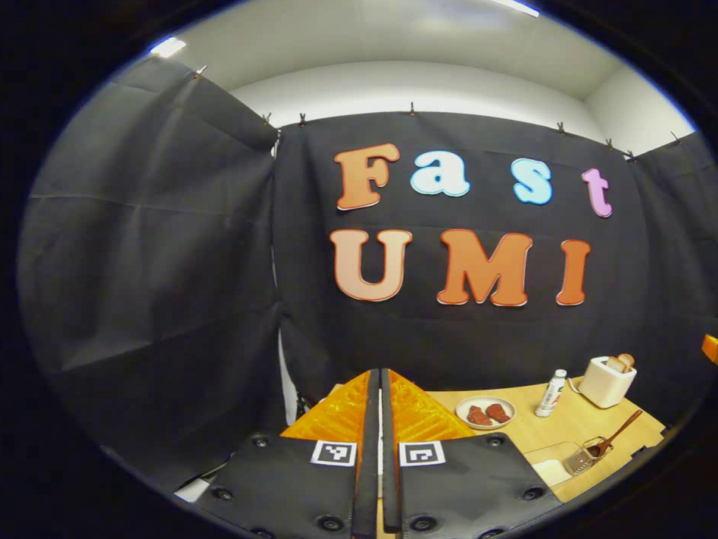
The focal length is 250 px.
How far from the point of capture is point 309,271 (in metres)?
1.06

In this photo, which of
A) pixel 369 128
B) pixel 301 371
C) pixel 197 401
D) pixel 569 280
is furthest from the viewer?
pixel 301 371

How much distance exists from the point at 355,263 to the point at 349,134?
689 millimetres

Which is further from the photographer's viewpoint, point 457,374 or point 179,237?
point 457,374

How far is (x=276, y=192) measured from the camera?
1.05 m

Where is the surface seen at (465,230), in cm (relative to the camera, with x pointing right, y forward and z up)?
(39.8, 83.8, 17.1)

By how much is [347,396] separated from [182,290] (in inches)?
28.43

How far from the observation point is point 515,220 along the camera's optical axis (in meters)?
0.78

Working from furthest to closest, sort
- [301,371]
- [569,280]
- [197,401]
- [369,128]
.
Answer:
[301,371] > [369,128] > [569,280] > [197,401]

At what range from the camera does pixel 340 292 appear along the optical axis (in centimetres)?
101.8

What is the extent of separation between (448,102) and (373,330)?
1288 millimetres

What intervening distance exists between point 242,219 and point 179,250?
1.095ft

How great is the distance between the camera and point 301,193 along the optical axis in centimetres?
104.7

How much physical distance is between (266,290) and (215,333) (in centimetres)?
35.2

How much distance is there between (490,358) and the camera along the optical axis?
0.82m

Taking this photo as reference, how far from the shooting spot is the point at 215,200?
730 millimetres

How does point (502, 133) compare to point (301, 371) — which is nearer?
point (502, 133)

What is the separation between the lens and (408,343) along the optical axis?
92.0 centimetres

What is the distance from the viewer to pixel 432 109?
885 millimetres

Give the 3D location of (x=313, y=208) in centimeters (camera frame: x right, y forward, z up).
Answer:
(-20.5, 104.4, 30.8)

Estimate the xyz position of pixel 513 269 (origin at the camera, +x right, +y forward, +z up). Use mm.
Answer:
(588, 787, 2)

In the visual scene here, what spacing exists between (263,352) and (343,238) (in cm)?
66.6
